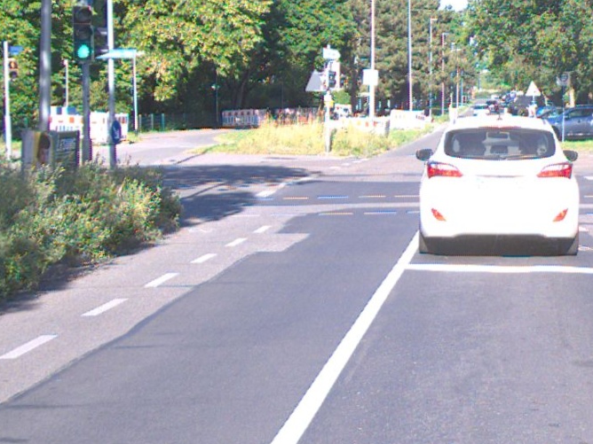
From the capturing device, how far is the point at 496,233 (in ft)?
48.5

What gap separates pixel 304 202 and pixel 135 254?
8.54m

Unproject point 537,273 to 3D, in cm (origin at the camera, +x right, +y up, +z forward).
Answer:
(236, -49, 1401)

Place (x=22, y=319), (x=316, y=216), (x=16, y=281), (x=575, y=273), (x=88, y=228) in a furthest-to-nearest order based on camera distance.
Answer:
(x=316, y=216), (x=88, y=228), (x=575, y=273), (x=16, y=281), (x=22, y=319)

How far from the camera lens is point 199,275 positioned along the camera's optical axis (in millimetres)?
14582

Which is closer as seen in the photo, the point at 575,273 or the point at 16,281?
the point at 16,281

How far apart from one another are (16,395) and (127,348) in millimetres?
1659

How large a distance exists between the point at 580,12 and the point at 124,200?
39872 millimetres

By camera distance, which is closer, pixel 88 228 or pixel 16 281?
pixel 16 281

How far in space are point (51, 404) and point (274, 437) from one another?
5.53ft

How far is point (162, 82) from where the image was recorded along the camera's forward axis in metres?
79.3

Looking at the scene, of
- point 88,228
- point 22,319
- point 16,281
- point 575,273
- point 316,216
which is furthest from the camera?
point 316,216

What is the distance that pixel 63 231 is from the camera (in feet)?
48.2

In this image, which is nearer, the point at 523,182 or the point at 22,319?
the point at 22,319

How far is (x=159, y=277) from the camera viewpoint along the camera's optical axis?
1433 cm

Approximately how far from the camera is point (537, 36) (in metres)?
54.2

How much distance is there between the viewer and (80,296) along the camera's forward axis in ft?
43.2

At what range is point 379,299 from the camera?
1205cm

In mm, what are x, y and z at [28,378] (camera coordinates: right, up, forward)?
(-1609, -902, 9162)

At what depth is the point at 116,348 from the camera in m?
10.2

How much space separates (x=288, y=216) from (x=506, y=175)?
7700mm

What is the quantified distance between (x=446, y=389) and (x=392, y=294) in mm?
4133

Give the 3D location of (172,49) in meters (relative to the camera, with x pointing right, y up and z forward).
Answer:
(-6.76, 9.08, 80.22)
